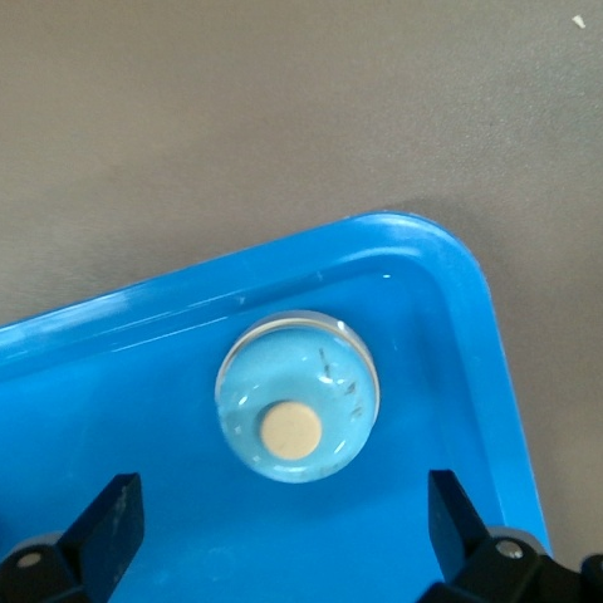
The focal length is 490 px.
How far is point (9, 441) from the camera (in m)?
0.21
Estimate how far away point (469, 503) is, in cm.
12.6
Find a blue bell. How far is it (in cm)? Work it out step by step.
Location: (295, 396)
Edge pixels: (277, 315), (318, 479)
Apparent span = √((318 − 277)² + (479 − 315)²) = 169 px
True span ≈ 6.1 cm
Depth = focal length × true span / apparent span = 490 × 6.1 / 169 = 17.7 cm
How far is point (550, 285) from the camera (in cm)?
19.0
